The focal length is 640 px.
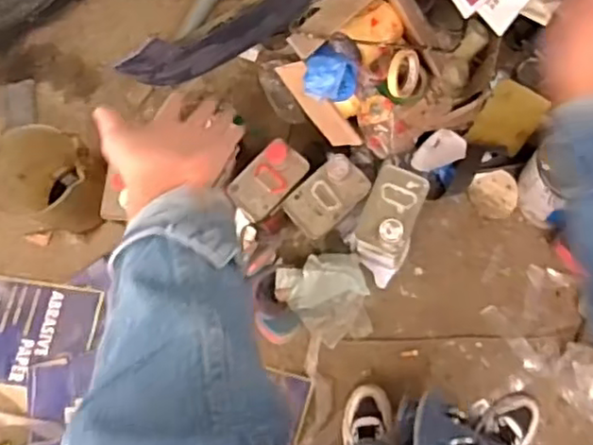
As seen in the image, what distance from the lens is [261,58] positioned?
5.277 feet

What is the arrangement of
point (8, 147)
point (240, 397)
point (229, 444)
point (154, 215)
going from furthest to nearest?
1. point (8, 147)
2. point (154, 215)
3. point (240, 397)
4. point (229, 444)

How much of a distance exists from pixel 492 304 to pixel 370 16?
70.7 cm

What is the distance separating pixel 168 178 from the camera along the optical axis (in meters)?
0.519

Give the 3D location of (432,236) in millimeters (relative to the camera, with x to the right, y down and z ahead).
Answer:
(320, 30, 1478)

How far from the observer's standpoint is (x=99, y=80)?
1651 millimetres

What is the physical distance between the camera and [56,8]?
1.499 m

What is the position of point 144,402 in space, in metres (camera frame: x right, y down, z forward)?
(-0.086, 0.102, 0.401)

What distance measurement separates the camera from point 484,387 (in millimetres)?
1419

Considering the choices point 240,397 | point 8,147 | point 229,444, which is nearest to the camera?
point 229,444

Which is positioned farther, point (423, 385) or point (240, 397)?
point (423, 385)

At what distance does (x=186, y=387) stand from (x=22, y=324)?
1265 millimetres

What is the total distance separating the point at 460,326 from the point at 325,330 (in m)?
0.306

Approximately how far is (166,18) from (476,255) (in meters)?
1.015

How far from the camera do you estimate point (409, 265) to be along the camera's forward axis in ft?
4.804

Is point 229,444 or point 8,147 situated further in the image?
point 8,147

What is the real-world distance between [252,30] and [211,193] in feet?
3.057

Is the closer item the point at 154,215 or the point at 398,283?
the point at 154,215

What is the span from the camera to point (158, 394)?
404 mm

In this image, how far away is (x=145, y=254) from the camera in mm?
460

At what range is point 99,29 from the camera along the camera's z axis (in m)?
1.641

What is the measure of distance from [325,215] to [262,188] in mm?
149

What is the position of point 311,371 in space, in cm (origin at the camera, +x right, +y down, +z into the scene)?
(4.0, 31.9, 144.8)
